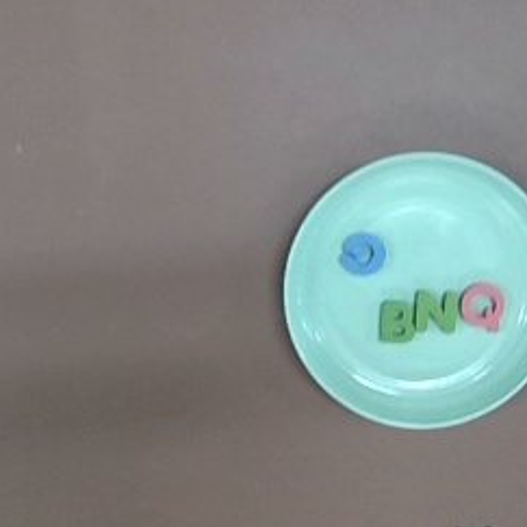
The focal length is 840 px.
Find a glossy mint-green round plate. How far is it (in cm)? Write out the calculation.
Location: (421, 270)
Edge pixels: (423, 152), (423, 428)
Size in pixels = 428 - 152 = 276 px
Actual size: about 19.7 cm
Depth = focal length * actual size / size in pixels = 840 * 19.7 / 276 = 60.0 cm
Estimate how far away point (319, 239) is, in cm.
60.4
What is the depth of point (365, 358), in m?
0.618
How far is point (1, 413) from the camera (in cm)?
63.9
